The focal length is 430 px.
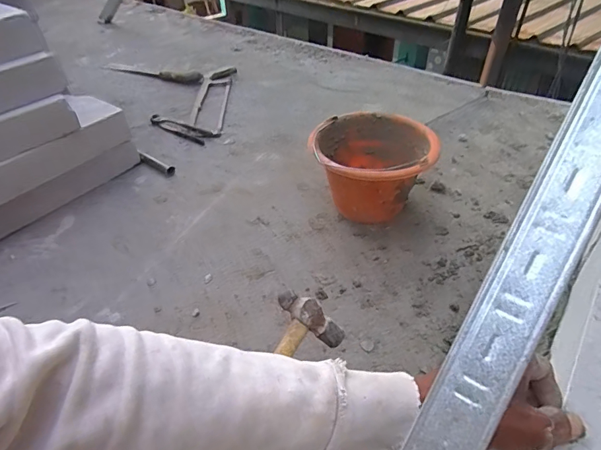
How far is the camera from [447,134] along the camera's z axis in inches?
47.30

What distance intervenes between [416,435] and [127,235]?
0.790 m

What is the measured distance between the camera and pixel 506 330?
0.710 ft

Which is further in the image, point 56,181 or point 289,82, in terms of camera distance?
point 289,82

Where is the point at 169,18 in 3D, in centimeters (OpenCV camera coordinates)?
(-66.9, -105.3, 217.2)

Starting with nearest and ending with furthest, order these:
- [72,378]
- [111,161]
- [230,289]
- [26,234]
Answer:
[72,378] < [230,289] < [26,234] < [111,161]

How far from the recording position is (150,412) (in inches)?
9.00

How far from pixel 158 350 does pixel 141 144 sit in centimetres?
103.3

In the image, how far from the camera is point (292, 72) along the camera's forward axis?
1573 millimetres

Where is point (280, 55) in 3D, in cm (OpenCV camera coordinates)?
(-8.2, -68.9, 172.4)

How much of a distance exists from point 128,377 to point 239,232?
0.669 m

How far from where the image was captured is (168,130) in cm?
123.0

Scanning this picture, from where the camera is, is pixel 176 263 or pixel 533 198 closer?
pixel 533 198

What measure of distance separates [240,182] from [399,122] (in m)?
0.392

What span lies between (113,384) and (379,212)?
2.360ft

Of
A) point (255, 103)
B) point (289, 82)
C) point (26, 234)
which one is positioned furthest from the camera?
point (289, 82)

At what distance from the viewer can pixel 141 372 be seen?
232mm

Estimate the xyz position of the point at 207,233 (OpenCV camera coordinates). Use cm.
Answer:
(-19.4, 1.7, 89.1)

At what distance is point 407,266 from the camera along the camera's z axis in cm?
80.5

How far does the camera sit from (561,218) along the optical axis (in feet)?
0.715

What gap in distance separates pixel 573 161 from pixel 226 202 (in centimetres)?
81.3

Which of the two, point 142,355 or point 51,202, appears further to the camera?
point 51,202

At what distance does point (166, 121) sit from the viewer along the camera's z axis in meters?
1.245
